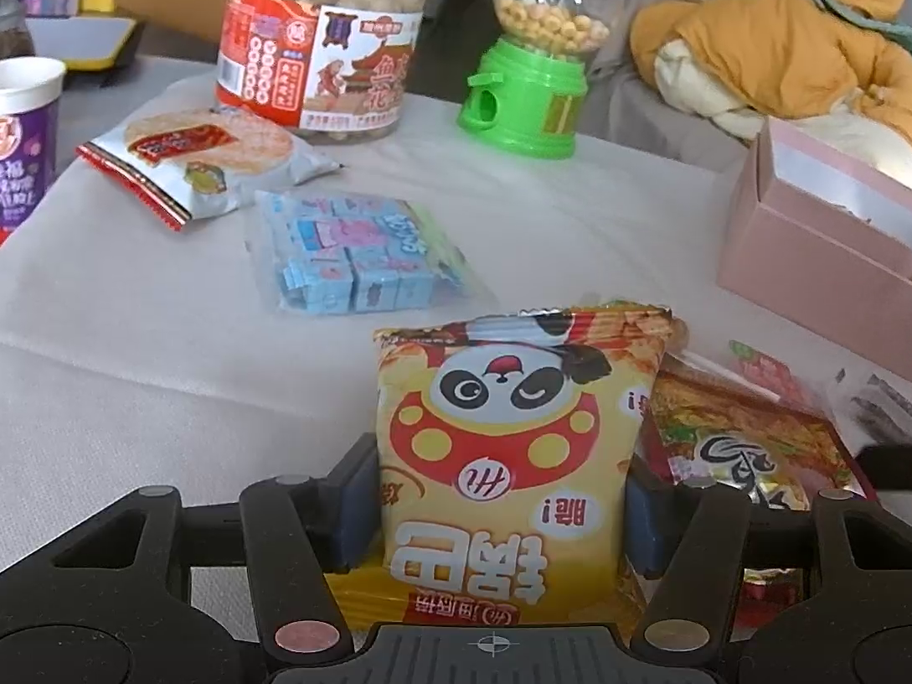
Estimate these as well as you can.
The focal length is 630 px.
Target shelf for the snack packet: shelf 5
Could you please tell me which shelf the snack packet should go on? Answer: The snack packet should go on shelf 5.
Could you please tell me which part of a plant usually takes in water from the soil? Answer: The roots
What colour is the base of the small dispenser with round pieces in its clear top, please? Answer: The base of the dispenser is bright green.
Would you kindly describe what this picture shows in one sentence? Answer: A robotic gripper is holding a snack packet over a table with a pale cloth, with other snacks, containers and a box around it.
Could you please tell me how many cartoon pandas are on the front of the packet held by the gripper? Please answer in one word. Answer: One
